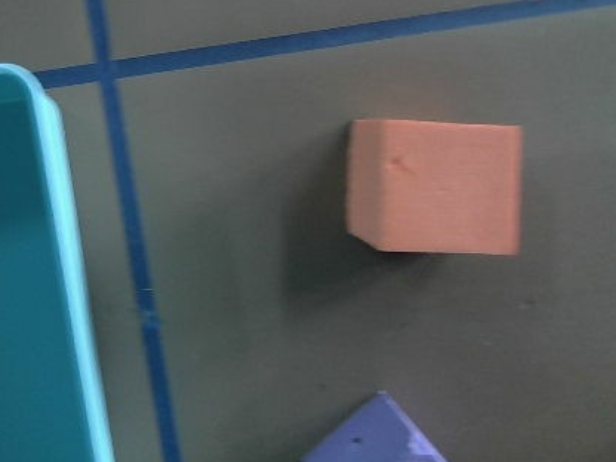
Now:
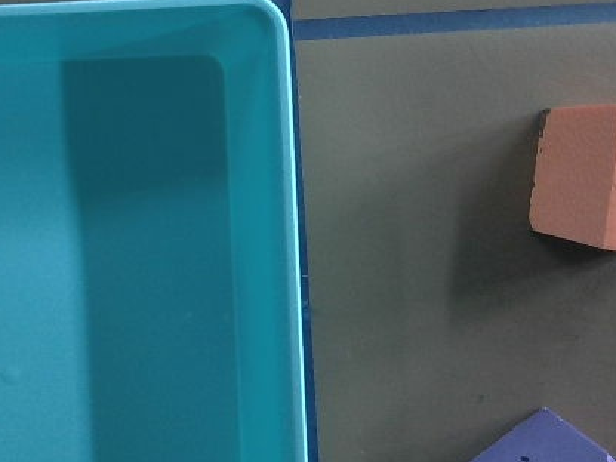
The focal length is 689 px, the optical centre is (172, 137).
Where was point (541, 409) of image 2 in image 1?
[377, 393]
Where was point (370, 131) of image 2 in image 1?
[196, 154]
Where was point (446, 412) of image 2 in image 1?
[291, 402]
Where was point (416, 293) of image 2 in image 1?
[253, 297]
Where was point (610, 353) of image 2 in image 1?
[437, 335]
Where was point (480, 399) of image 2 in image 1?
[321, 387]
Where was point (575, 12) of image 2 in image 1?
[373, 30]
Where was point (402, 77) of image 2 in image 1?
[220, 104]
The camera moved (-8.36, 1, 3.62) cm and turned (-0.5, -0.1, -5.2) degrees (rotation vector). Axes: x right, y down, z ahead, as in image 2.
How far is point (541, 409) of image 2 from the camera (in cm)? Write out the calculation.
Same point in image 1: (377, 393)
Lens distortion: small
Corrected for the turn = (377, 393) rotated by (0.5, 0.1, 5.2) degrees = (354, 404)
Shift in x = 354 - 541 = -187 px
Pixels from centre = 354 - 172 = 182 px
Depth = (focal length × move right - pixels from centre × move ahead) / shift = (689 × (-8.36) - 182 × 3.62) / (-187) = (-5760.04 - 658.84) / (-187) = -6418.88 / (-187) = 34.3 cm
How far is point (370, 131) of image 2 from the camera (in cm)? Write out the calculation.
Same point in image 1: (196, 154)
Lens distortion: small
Corrected for the turn = (196, 154) rotated by (0.5, 0.1, 5.2) degrees = (196, 150)
Shift in x = 196 - 370 = -174 px
Pixels from centre = 196 - 172 = 24 px
Depth = (focal length × move right - pixels from centre × move ahead) / shift = (689 × (-8.36) - 24 × 3.62) / (-174) = (-5760.04 - 86.88) / (-174) = -5846.92 / (-174) = 33.6 cm
